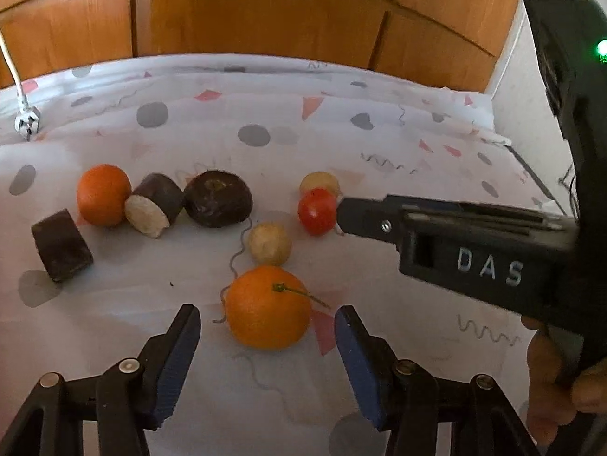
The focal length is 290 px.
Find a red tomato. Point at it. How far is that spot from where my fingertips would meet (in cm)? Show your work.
Where the fingertips would meet: pixel (266, 309), depth ≈ 13.1 cm
Red tomato: pixel (316, 211), depth ≈ 17.6 cm
Forward = object depth − fingertip depth = 17.6 − 13.1 = 4.5 cm
Right of the fingertips ≈ 3.1 cm
Down from the fingertips ≈ -4.9 cm
Total distance = √(forward² + right² + down²) = √(4.5² + 3.1² + (-4.9)²) = 7.3 cm
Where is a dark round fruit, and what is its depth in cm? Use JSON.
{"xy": [218, 198], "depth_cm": 16.8}
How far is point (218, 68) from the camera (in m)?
0.350
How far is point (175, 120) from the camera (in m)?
0.243
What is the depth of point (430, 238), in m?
0.070
